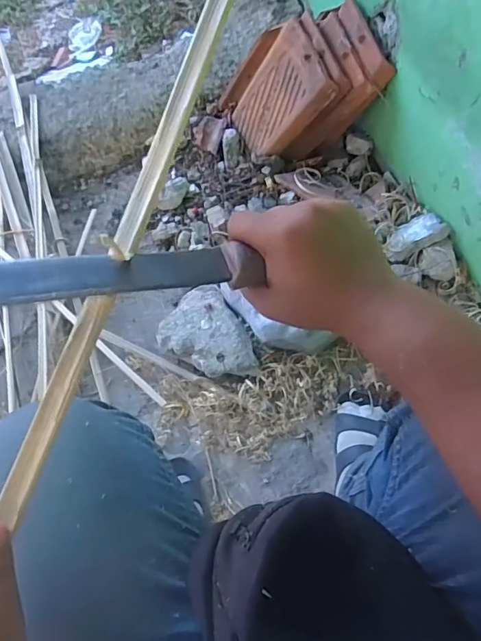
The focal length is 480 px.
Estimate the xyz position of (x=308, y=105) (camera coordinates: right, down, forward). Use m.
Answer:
(0.127, -0.400, 0.897)

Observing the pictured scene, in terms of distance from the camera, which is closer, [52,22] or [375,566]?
[375,566]

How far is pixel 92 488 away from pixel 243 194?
0.76 m

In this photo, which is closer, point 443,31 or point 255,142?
point 443,31

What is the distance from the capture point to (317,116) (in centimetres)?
92.0

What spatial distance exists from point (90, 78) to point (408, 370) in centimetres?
112.1

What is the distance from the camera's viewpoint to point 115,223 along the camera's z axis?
1.04m

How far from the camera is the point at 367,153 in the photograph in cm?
98.9

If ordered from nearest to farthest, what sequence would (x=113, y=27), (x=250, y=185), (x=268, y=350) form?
(x=268, y=350)
(x=250, y=185)
(x=113, y=27)

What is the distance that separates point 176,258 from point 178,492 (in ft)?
0.75

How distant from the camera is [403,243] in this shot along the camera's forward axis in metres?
0.88

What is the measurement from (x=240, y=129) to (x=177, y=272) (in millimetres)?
821

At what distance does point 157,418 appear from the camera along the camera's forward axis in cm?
84.9

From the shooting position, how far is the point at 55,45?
1.91 metres

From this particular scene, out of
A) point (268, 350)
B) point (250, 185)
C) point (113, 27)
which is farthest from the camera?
point (113, 27)

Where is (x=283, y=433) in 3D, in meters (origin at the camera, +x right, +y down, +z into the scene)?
(0.072, 0.190, 0.812)

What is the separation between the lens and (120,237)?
0.33 meters

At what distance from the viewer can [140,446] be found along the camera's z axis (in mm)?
437

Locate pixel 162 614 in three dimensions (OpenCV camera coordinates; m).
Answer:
(-0.059, 0.222, 0.365)

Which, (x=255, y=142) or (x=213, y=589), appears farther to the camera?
(x=255, y=142)

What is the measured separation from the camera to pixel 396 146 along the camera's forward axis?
933 mm

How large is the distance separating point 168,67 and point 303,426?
0.86 m

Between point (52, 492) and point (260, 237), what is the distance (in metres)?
0.25
